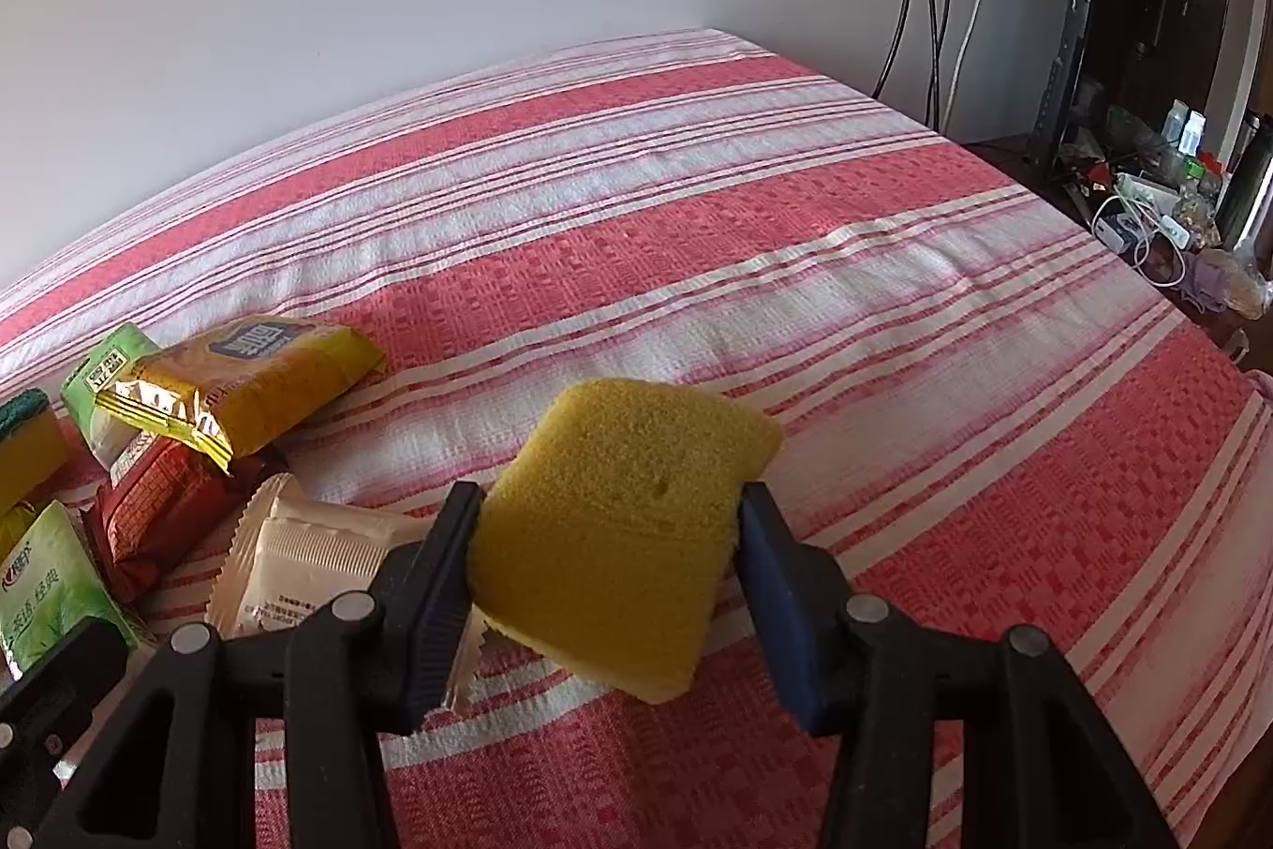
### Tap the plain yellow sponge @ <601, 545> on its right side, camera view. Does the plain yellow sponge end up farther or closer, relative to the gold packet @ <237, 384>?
Closer

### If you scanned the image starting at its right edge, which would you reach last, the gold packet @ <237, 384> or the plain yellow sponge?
The gold packet

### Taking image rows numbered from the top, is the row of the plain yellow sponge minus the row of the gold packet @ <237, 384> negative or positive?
Positive

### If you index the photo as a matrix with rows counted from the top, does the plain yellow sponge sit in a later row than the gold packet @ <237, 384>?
Yes

